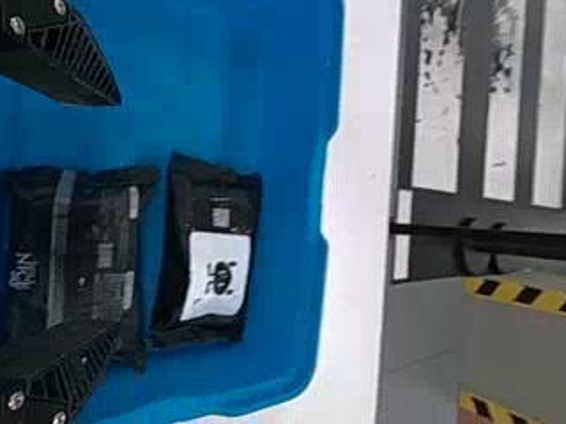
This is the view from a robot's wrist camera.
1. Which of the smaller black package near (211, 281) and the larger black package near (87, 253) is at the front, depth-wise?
larger black package
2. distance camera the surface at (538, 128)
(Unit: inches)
110.6
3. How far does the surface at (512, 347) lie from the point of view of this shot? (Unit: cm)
202.2
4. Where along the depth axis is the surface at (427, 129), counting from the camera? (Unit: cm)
190.9
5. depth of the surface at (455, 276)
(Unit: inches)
85.0
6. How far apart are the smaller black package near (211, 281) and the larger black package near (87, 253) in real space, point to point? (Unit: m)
0.090
